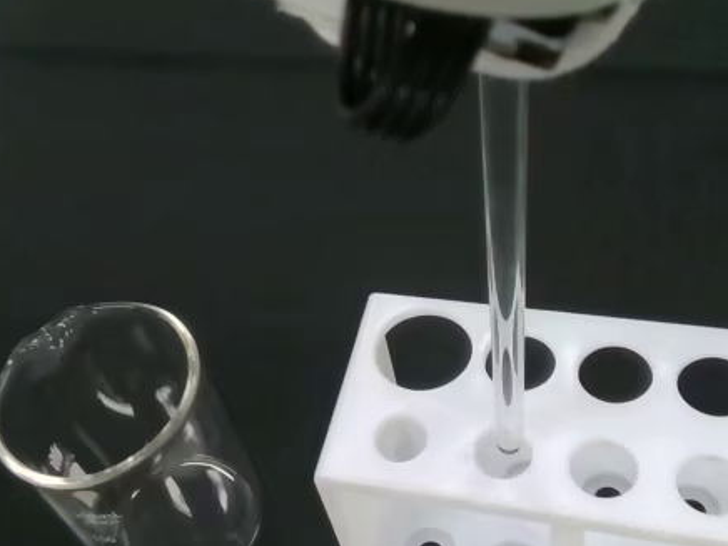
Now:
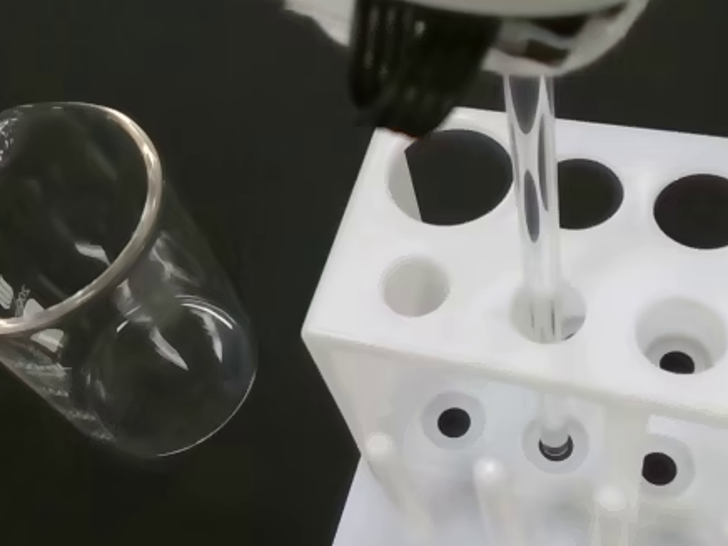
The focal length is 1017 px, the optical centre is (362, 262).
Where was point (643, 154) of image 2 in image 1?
[568, 332]
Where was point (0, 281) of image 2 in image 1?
[54, 448]
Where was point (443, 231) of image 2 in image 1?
[419, 394]
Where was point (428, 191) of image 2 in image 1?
[397, 359]
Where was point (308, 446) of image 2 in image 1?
out of view
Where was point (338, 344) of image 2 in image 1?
[343, 485]
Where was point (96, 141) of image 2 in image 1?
[140, 330]
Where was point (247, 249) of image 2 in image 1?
[248, 413]
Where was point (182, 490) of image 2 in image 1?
out of view
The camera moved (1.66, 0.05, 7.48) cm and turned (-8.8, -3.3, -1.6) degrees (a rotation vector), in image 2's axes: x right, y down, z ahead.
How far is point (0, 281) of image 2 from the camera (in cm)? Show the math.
Same point in image 1: (54, 448)
Lens distortion: small
Corrected for the turn = (54, 448) rotated by (8.8, 3.3, 1.6) degrees = (118, 281)
Parallax in x = 118 - 0 = 118 px
Pixels from centre = 118 - 362 = -244 px
Depth = (focal length × move right - pixels from centre × move ahead) / parallax = (1017 × 1.66 - (-244) × 7.48) / 118 = (1688.22 - (-1825.12)) / 118 = 3513.34 / 118 = 29.8 cm
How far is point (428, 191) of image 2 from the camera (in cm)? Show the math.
Same point in image 1: (397, 359)
Lens distortion: small
Corrected for the turn = (397, 359) rotated by (8.8, 3.3, 1.6) degrees = (455, 204)
Parallax in x = 455 - 428 = 27 px
Pixels from centre = 455 - 362 = 93 px
Depth = (focal length × move right - pixels from centre × move ahead) / parallax = (1017 × 1.66 - 93 × 7.48) / 27 = (1688.22 - 695.64) / 27 = 992.58 / 27 = 36.8 cm
